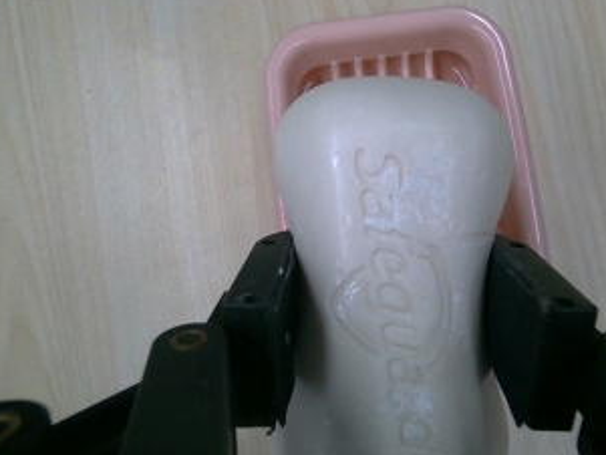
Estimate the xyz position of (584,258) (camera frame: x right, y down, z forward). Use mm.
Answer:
(112, 12, 163)

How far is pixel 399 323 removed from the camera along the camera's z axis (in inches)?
2.83

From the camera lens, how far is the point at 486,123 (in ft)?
0.257

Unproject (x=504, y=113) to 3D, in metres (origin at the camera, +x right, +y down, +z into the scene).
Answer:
(0.069, -0.039, 0.143)

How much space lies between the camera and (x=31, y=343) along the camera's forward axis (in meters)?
0.183

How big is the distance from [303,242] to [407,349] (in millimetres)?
26

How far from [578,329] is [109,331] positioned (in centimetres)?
16.9

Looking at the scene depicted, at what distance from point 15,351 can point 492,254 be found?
0.187 metres

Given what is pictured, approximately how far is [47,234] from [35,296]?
0.025 meters

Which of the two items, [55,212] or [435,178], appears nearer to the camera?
[435,178]

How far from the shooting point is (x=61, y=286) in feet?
0.605

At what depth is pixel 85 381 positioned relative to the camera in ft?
0.587

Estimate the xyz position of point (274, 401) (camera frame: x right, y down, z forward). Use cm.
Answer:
(-0.4, 2.9, 7.3)

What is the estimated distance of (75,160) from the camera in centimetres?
19.0

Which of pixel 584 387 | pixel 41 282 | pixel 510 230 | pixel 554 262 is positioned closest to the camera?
pixel 584 387

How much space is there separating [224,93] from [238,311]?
5.39 inches

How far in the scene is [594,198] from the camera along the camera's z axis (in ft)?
0.541

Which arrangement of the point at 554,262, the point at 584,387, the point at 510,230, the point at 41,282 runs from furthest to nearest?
the point at 41,282
the point at 554,262
the point at 510,230
the point at 584,387

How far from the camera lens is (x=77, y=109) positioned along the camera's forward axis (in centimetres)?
19.2

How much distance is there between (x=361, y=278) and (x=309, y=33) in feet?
0.349

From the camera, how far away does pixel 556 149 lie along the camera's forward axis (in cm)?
16.8

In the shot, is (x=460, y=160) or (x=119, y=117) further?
(x=119, y=117)

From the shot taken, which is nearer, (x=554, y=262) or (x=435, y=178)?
(x=435, y=178)
